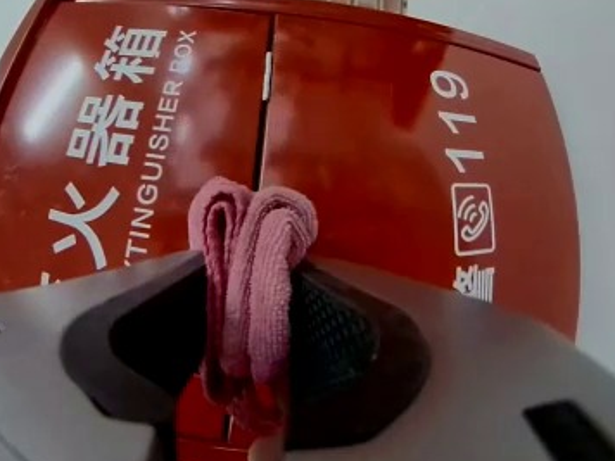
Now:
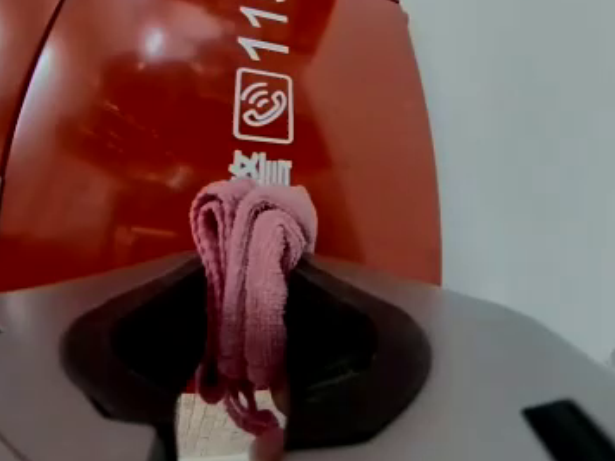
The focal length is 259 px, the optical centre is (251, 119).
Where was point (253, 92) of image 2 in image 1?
[465, 207]
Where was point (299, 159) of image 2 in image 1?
[499, 263]
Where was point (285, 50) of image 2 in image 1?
[481, 156]
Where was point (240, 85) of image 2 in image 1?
[456, 202]
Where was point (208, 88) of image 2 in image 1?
[432, 211]
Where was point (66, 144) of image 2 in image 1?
hidden
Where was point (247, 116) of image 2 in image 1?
[464, 232]
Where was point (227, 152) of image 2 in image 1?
[450, 269]
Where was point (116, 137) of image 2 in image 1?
hidden
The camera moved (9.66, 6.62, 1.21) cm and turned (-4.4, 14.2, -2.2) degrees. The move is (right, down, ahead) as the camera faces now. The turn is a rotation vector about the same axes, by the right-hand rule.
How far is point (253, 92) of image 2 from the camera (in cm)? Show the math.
Match in image 1: (465, 207)
Lens distortion: too large to triangulate
Depth by eye ≈ 15.7 cm
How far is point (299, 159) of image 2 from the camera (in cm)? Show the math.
Match in image 1: (499, 263)
Lens distortion: too large to triangulate
Depth by eye ≈ 15.1 cm
